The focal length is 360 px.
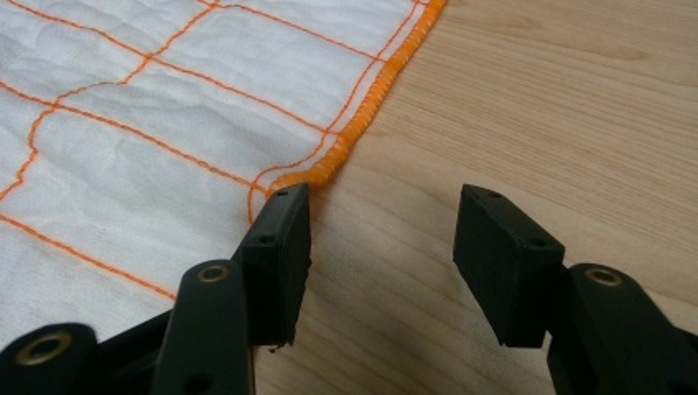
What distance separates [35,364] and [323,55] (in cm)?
14.3

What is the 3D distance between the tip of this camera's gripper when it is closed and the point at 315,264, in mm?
24

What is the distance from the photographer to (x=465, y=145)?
0.14 meters

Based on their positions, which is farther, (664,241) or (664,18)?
(664,18)

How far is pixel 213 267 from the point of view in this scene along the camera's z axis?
0.211ft

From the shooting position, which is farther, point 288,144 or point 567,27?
point 567,27

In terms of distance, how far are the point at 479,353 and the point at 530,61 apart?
12.6 cm

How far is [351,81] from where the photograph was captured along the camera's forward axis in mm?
151

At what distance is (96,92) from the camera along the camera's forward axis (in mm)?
147

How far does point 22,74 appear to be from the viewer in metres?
0.15

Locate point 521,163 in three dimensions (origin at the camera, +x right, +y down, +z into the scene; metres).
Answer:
(0.064, -0.012, 0.131)

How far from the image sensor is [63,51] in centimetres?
15.9

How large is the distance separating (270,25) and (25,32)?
112 mm

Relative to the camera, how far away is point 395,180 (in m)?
0.13

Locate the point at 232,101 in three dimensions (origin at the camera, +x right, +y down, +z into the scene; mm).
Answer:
(-47, -39, 145)

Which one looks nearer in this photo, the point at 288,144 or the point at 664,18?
the point at 288,144

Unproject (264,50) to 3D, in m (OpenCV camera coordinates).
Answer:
(-0.038, -0.066, 0.160)

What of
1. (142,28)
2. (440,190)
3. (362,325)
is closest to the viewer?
(362,325)

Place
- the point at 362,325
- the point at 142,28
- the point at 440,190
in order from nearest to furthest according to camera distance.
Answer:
the point at 362,325 → the point at 440,190 → the point at 142,28

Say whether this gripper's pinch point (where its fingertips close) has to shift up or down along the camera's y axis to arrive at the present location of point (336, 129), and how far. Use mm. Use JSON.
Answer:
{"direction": "up", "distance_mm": 33}

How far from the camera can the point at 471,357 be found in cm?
10.0

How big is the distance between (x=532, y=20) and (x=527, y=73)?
1.48 inches

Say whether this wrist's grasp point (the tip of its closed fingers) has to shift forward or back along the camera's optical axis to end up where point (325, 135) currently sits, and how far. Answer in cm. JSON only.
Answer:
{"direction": "forward", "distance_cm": 2.5}

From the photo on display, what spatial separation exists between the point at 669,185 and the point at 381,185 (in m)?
0.10

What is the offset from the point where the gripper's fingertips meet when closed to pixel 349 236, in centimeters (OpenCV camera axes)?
(-0.8, 0.6, 0.5)

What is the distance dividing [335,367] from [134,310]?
0.204ft

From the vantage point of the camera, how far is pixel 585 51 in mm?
161
